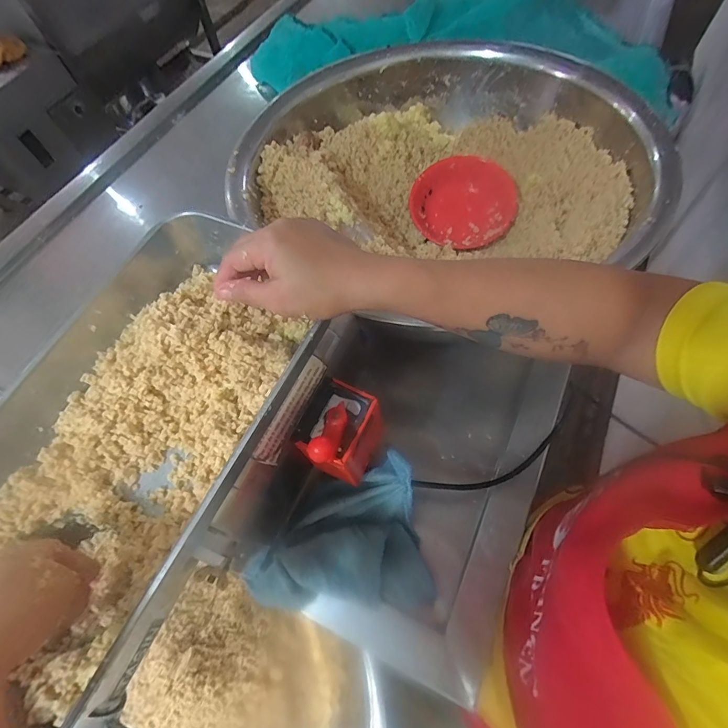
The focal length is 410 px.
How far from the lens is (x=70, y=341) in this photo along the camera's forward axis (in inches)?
13.95

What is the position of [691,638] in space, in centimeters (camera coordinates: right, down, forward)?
(15.2, 12.8, 19.0)

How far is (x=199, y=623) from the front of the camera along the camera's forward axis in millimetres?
658

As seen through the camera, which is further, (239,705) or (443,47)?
(443,47)

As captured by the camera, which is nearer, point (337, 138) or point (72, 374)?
point (72, 374)

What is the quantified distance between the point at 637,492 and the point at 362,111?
2.653 ft

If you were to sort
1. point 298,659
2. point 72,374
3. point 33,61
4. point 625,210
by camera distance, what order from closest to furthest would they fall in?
point 72,374 → point 625,210 → point 298,659 → point 33,61

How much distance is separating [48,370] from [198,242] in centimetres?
17.6

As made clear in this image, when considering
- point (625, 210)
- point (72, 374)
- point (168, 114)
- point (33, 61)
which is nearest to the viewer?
point (72, 374)

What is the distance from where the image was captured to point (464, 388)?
62.6 cm

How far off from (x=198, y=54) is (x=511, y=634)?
2.747 metres

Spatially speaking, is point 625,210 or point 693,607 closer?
point 693,607

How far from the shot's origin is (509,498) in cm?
51.1

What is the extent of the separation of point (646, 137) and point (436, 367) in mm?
439

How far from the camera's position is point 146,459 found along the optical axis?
0.347 metres

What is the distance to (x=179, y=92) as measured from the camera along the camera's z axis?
100.4cm

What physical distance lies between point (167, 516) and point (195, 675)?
0.416m

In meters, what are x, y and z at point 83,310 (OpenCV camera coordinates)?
(-0.243, -0.046, 0.353)

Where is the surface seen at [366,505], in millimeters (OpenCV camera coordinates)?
(3, 171, 491)

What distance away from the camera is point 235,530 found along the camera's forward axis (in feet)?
1.200

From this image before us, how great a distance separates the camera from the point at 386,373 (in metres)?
0.629

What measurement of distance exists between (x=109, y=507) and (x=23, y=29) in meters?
2.234

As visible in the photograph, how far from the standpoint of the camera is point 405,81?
2.508 feet
